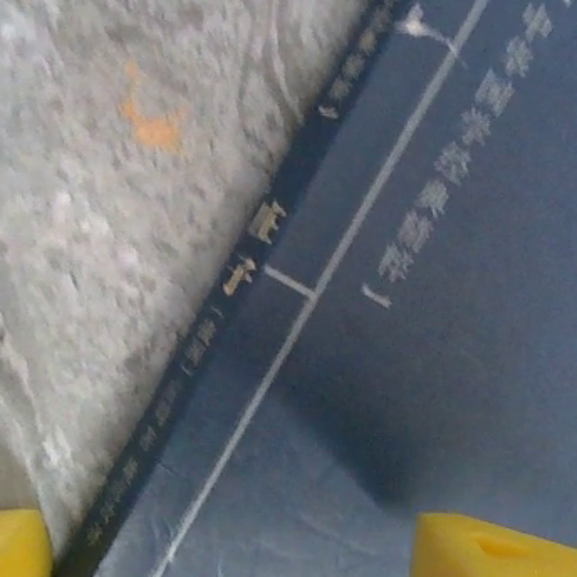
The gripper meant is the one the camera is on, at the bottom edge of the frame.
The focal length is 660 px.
fingers -> the book: lateral, vertical, depth?
Answer: Right by 37 mm; up by 28 mm; forward by 22 mm.
